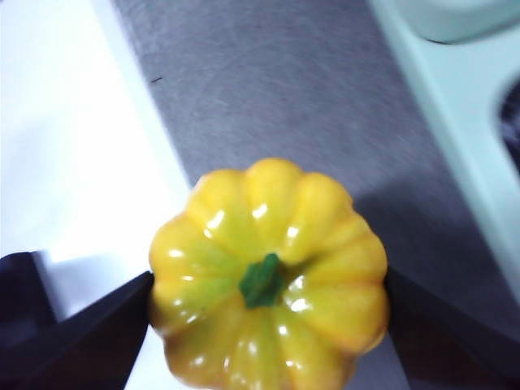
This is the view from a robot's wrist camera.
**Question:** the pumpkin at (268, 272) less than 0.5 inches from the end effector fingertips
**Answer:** no

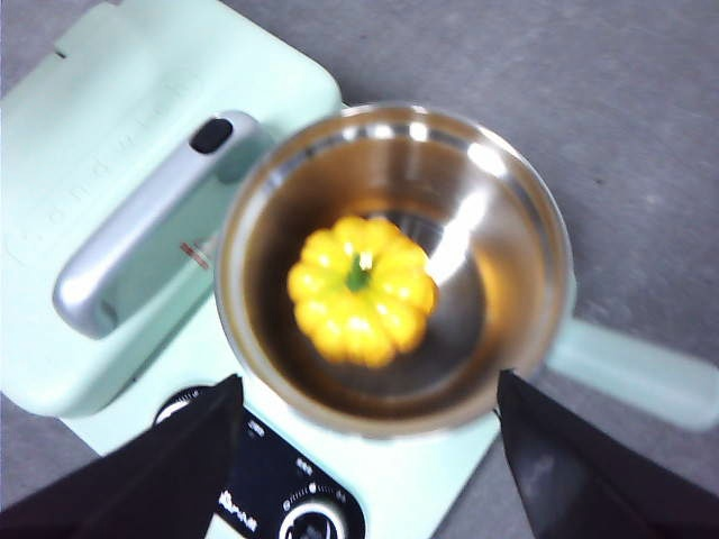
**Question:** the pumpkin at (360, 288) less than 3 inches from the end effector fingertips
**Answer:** no

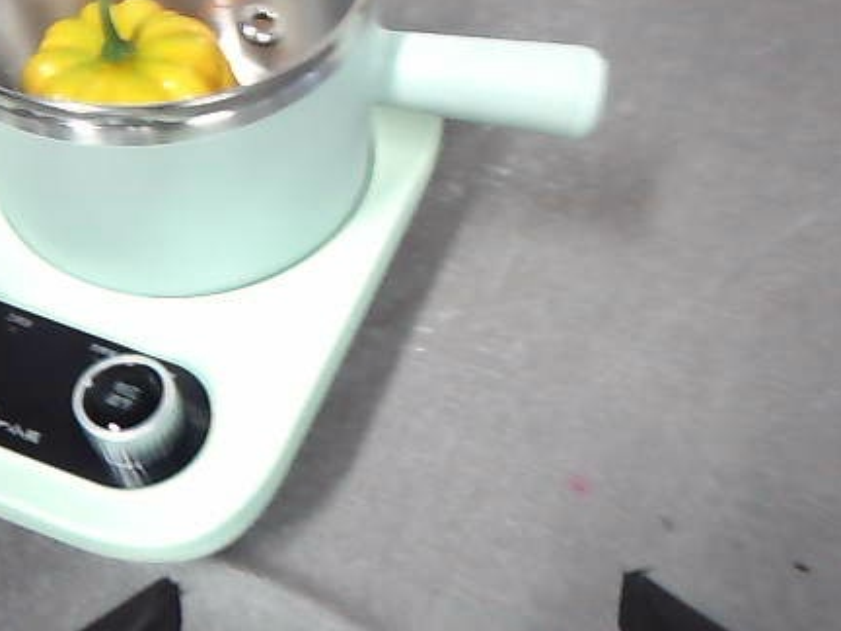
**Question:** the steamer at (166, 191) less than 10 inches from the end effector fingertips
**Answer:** yes

